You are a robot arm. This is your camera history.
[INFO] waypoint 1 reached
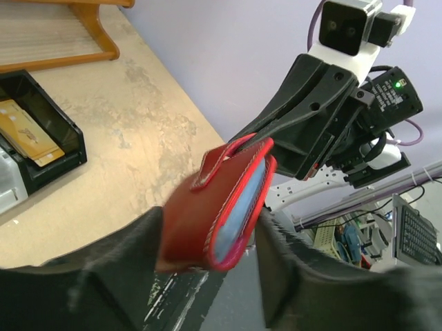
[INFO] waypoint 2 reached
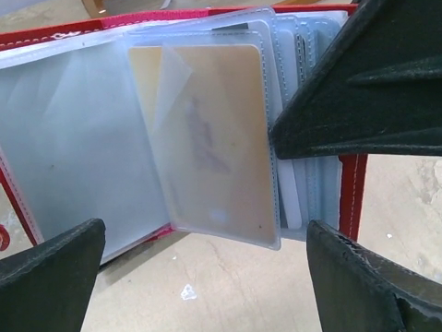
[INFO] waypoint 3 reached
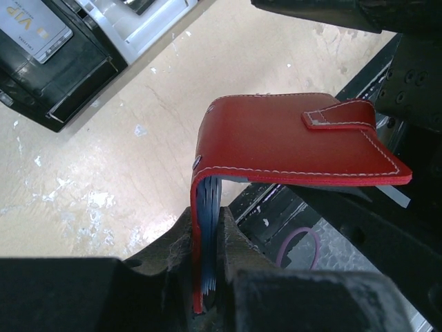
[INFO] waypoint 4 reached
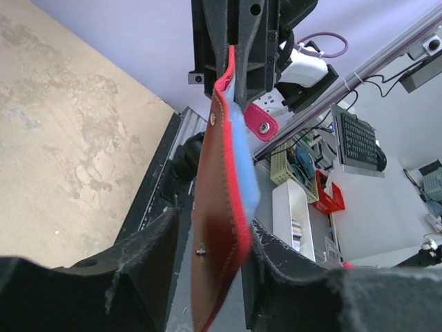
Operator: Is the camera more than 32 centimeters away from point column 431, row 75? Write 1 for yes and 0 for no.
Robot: 1
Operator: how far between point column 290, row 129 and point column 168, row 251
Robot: 84.6 centimeters
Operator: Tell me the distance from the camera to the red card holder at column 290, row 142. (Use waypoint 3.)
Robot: 11.4 centimeters
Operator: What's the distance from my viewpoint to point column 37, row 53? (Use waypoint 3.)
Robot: 31.5 centimeters
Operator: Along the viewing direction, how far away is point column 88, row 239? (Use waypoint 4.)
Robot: 48.8 centimeters
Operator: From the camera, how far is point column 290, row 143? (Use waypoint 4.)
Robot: 119.7 centimeters
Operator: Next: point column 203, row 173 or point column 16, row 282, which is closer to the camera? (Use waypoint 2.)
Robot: point column 16, row 282
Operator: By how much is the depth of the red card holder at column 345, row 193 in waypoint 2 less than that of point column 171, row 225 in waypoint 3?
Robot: 27.6 centimeters
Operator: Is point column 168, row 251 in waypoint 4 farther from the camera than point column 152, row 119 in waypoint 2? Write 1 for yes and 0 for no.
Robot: 0
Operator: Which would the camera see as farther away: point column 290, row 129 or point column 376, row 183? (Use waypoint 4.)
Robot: point column 376, row 183
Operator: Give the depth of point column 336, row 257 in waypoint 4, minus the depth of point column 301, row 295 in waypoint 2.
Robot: 236.7 centimeters
